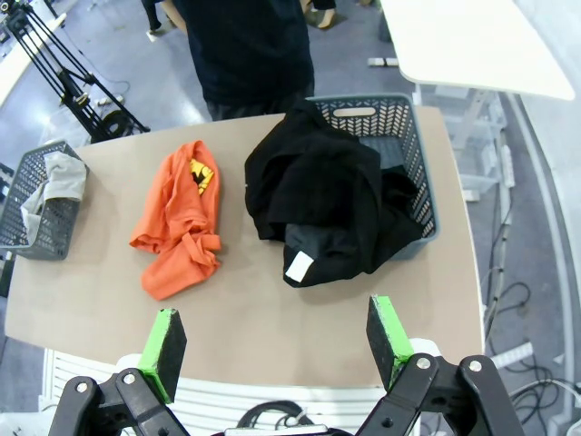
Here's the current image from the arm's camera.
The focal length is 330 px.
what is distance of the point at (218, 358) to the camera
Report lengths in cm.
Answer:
57.0 centimetres.
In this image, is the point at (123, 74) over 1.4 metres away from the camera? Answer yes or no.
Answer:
Yes
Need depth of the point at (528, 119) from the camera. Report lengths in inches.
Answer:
I'd estimate 64.4 inches.
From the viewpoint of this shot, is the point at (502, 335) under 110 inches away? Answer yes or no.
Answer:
Yes
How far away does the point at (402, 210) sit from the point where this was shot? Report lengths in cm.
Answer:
Roughly 55.6 centimetres from the viewpoint.
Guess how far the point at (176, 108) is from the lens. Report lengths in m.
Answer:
2.070 metres or so.
